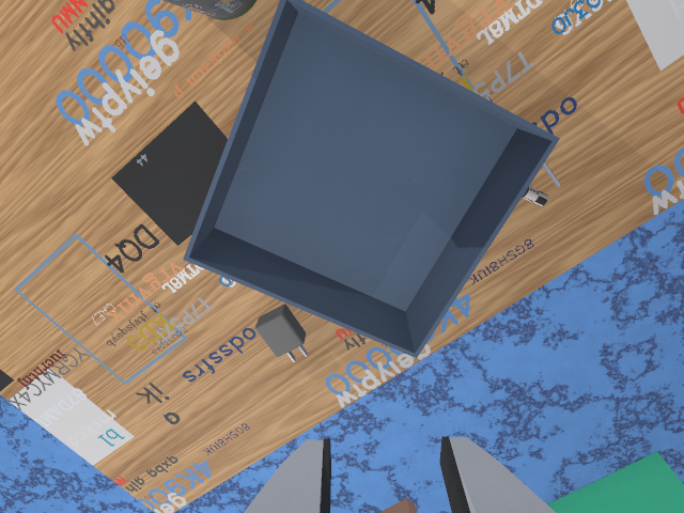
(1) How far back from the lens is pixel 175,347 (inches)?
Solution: The z-distance from the camera to pixel 175,347 is 16.9 inches.
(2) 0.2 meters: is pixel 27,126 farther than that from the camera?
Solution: yep
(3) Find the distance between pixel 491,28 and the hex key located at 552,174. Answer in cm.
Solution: Pixel 491,28 and the hex key located at 552,174 sit about 12.0 centimeters from each other.
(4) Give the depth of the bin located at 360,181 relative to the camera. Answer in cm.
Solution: In this image, the depth of the bin located at 360,181 is roughly 36.3 centimeters.
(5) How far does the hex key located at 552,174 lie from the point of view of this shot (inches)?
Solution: The camera is separated from the hex key located at 552,174 by 14.1 inches.
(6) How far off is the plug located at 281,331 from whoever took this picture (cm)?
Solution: Seen from the camera, the plug located at 281,331 lies at a depth of 39.7 centimeters.
